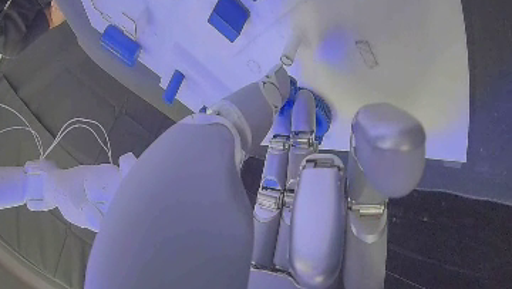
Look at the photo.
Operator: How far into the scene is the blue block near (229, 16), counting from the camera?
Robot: Depth: 111 mm.
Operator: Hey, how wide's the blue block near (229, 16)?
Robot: About 21 mm, judging by the image.
